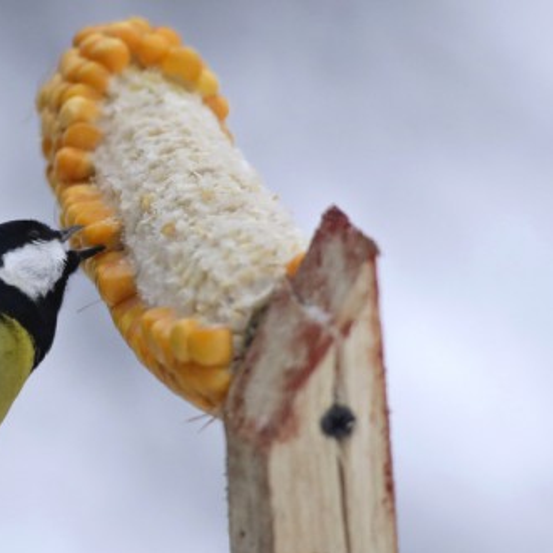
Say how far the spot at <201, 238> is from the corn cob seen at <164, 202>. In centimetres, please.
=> 2.4 cm
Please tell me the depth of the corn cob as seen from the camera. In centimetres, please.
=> 48.4 cm
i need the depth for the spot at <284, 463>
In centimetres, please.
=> 41.0 cm
